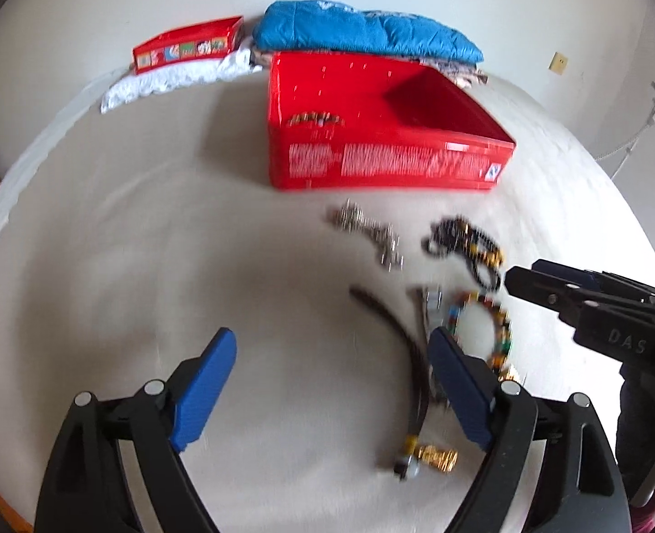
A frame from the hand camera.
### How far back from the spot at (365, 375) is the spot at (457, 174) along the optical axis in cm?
~8.3 cm.

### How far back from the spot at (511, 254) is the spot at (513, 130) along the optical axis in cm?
~16.5 cm.

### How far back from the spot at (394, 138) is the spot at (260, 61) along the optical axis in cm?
~21.7 cm.

